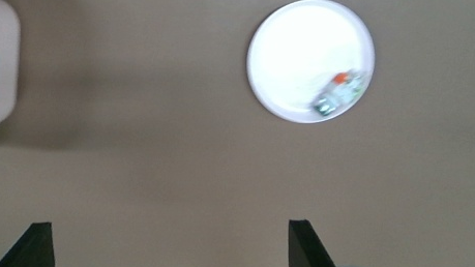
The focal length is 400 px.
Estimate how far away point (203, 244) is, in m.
0.666
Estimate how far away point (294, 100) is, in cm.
62.0
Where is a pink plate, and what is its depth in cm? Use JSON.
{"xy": [310, 60], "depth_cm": 61.0}
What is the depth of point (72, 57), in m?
0.623
